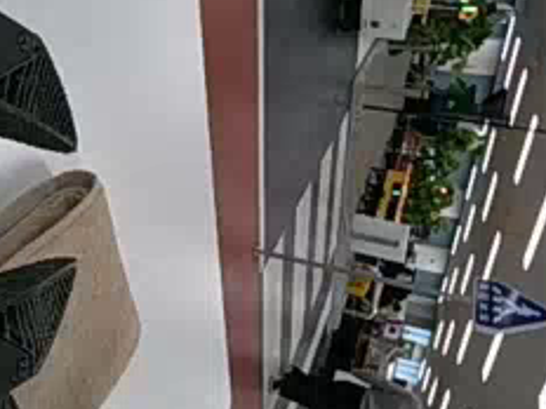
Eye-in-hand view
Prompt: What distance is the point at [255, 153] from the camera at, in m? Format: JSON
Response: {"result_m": 3.45}

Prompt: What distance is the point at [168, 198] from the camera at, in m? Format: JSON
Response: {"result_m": 0.56}

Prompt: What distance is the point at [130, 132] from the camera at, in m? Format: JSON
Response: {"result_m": 0.47}

